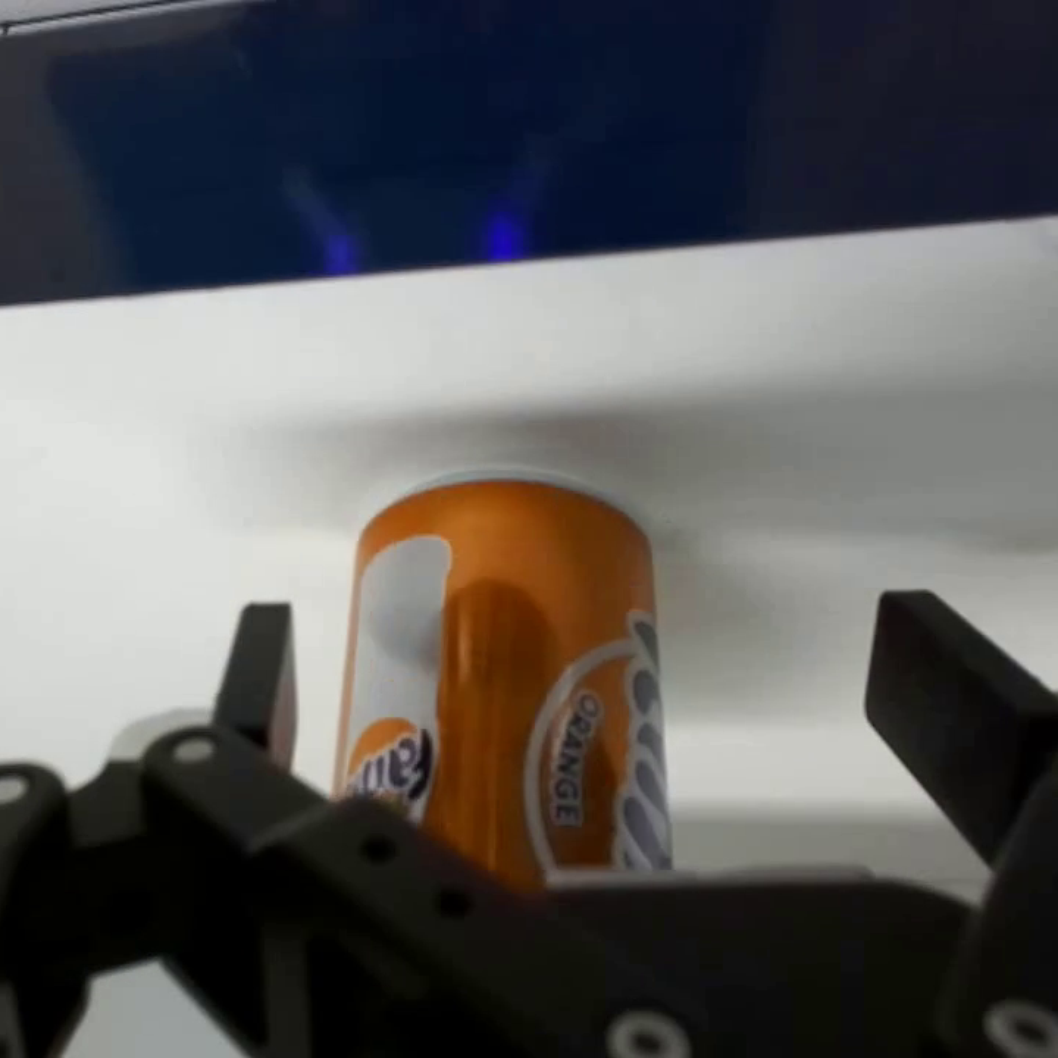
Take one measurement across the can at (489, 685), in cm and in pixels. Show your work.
Actual size ~ 5.4 cm
Opposite edges: (343, 693), (659, 676)
Size in pixels = sqrt((659 - 343)**2 + (693 - 676)**2) = 316 px
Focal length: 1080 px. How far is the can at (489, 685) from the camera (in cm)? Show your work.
Depth = focal length * actual size / size in pixels = 1080 * 5.4 / 316 = 18.5 cm
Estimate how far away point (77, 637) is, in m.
0.269
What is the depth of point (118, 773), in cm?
12.0
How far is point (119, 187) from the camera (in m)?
0.177
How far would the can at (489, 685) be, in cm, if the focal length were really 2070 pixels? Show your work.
Depth = focal length * actual size / size in pixels = 2070 * 5.4 / 316 = 35.4 cm
